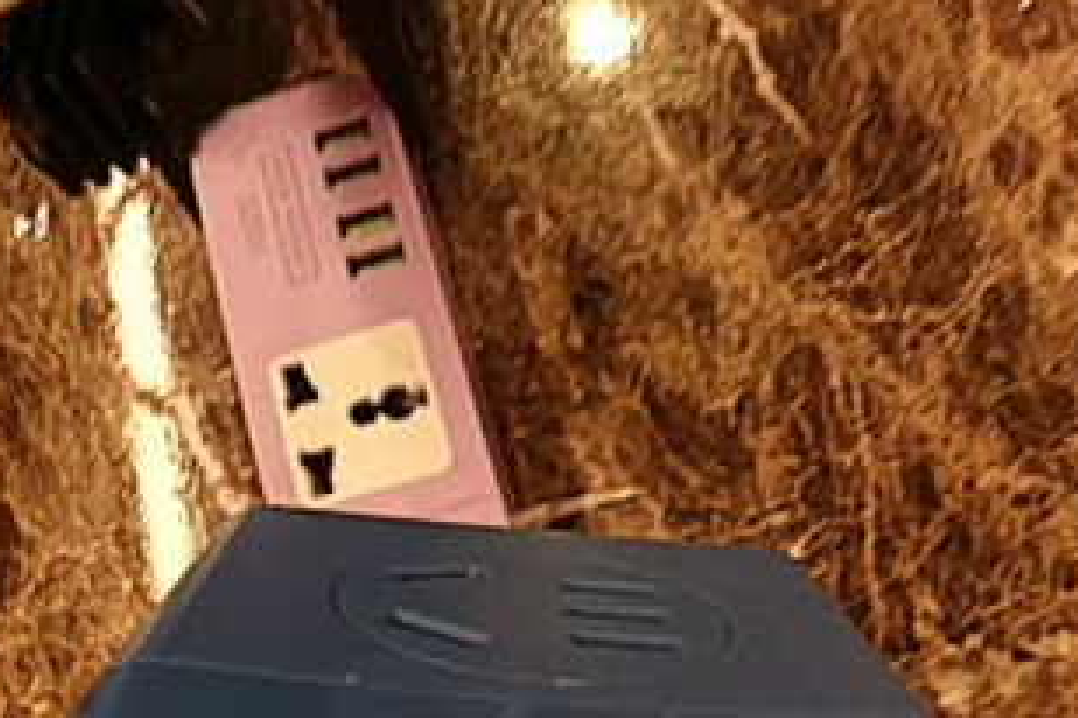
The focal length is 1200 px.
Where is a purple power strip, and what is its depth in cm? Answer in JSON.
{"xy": [362, 408], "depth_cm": 24.9}
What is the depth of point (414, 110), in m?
0.259
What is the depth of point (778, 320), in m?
0.283
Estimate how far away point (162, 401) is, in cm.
29.3
